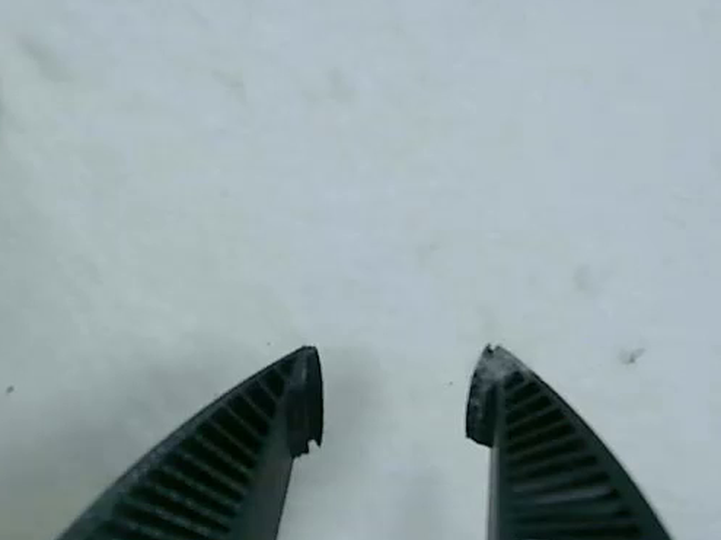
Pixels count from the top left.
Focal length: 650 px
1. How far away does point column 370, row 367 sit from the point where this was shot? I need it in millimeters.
176 millimeters.
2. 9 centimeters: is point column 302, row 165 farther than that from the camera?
Yes.
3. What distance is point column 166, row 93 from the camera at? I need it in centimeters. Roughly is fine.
18 centimeters.
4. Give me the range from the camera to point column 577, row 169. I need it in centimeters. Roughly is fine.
20 centimeters.
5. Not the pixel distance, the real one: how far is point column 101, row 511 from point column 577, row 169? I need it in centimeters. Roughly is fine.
16 centimeters.
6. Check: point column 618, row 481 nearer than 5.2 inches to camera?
Yes.
